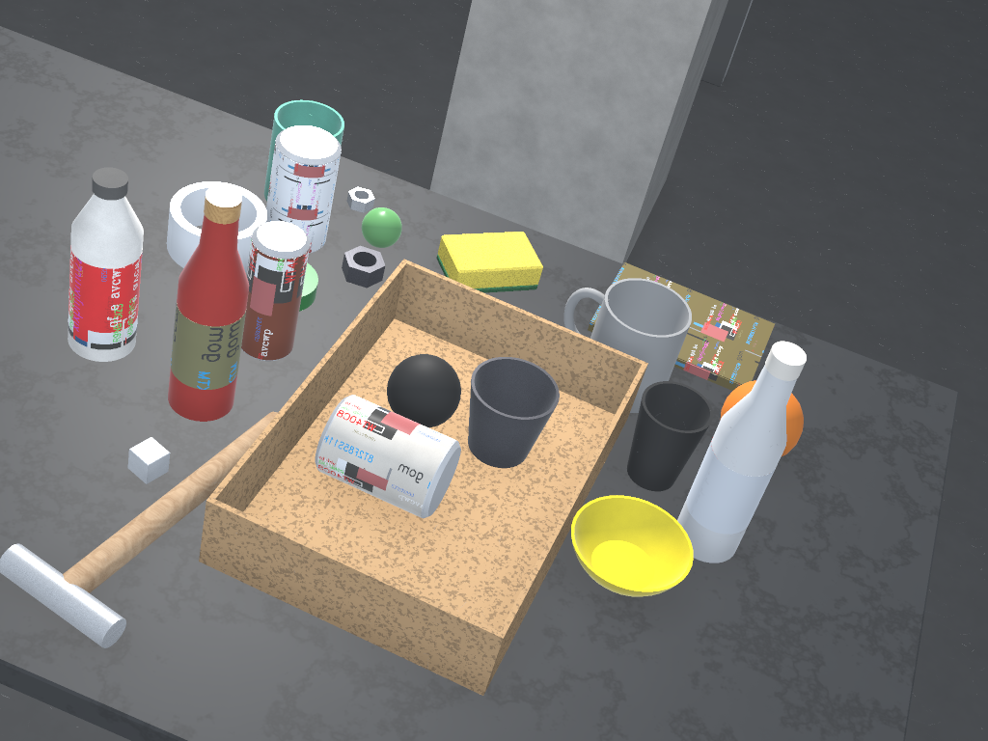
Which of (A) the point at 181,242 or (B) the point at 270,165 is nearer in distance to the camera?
(A) the point at 181,242

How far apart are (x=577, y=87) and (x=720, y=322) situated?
1036mm

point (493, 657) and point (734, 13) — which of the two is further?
point (734, 13)

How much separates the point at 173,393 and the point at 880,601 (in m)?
0.669

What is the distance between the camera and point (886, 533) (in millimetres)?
1453

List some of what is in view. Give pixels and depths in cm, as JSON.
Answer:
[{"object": "hammer", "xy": [119, 549], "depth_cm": 121.5}, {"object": "bottle", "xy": [741, 459], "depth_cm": 129.0}]

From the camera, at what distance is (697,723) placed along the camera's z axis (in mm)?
1239

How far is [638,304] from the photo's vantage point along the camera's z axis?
151.9 centimetres

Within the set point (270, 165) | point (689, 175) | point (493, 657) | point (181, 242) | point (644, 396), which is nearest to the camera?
point (493, 657)

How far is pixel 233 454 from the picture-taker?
4.317ft

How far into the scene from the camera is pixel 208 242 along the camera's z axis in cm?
125.7

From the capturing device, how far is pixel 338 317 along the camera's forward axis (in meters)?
1.517

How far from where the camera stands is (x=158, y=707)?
1144 millimetres

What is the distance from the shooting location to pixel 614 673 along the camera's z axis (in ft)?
4.129

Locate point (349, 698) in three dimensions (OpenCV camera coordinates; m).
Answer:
(-0.113, 0.256, 1.186)

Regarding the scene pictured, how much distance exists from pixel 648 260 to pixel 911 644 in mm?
1576

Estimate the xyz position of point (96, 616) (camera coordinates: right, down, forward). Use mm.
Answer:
(-304, 188, 1162)

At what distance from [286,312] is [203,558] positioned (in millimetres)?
266
